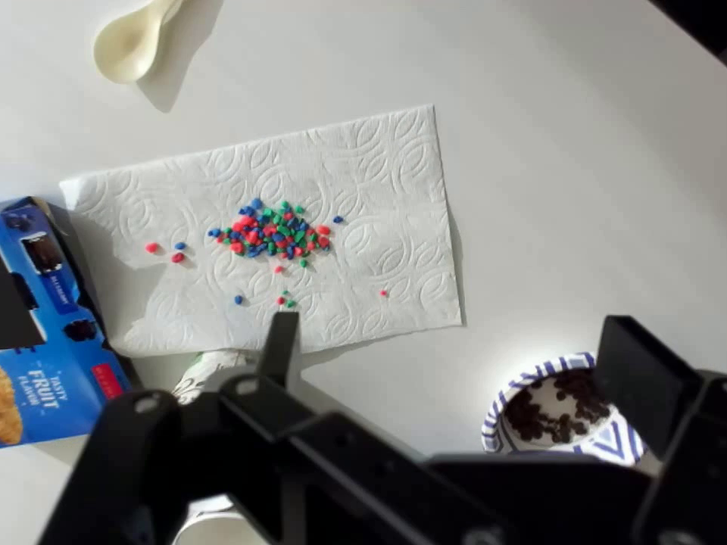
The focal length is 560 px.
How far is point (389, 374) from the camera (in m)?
0.493
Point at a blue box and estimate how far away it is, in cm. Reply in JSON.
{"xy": [55, 356], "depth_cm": 43.6}
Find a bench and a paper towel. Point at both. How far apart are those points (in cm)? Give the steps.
Bench: at (574, 190), depth ≈ 41.1 cm
Paper towel: at (384, 166), depth ≈ 40.6 cm
Gap in the image plane ≈ 14.2 cm
Depth gap = 41.1 − 40.6 = 0.5 cm
Total distance = √(gap in the image plane² + depth gap²) = √(14.2² + 0.5²) = 14.2 cm
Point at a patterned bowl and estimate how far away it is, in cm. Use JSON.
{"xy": [613, 440], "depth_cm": 49.6}
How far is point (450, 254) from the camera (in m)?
0.434
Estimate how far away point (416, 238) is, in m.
0.430
